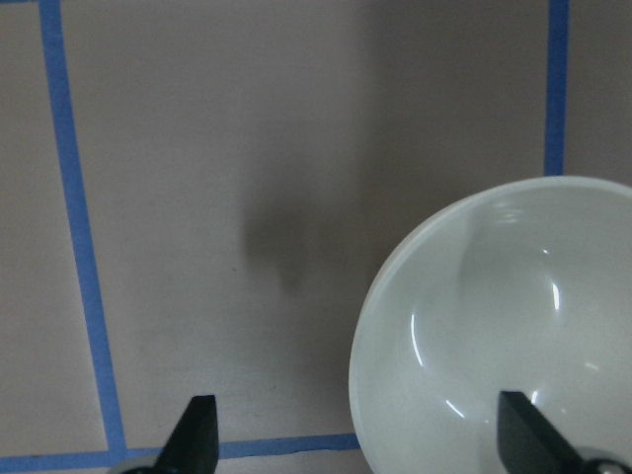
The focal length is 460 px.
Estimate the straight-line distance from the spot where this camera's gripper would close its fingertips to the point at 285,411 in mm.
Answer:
98

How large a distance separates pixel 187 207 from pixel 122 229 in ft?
0.11

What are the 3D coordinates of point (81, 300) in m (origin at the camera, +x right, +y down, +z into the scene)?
(-0.120, 0.031, 0.232)

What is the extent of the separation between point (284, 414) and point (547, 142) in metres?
0.19

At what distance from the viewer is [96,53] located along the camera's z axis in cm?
21.0

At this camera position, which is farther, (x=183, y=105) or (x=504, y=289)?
(x=504, y=289)

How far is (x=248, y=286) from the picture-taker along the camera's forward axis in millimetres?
233

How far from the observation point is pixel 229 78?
0.21 meters

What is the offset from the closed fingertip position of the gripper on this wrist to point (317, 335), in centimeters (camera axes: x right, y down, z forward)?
(-1.3, -0.7, 7.8)

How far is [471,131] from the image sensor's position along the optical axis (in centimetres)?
22.2

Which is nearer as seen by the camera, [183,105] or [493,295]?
[183,105]

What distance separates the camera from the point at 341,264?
232mm

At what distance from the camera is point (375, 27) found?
21.1 cm

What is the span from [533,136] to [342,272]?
115mm

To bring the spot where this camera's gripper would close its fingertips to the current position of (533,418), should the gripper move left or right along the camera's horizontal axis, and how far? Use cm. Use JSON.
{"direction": "right", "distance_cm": 4.6}

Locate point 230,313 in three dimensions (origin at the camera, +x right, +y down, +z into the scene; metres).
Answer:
(-0.045, 0.038, 0.235)

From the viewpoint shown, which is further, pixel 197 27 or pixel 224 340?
pixel 224 340

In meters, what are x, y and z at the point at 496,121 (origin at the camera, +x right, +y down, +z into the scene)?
(0.086, -0.056, 0.221)

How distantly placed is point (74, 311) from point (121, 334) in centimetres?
2.6

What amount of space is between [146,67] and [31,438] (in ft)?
0.67

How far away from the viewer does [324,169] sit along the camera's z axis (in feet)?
0.73

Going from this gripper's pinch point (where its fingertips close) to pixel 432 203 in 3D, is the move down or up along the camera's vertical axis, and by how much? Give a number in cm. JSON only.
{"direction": "up", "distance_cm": 7.5}

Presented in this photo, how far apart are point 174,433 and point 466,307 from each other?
164 mm

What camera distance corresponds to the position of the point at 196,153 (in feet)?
0.72

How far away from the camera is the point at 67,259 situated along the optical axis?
0.23m
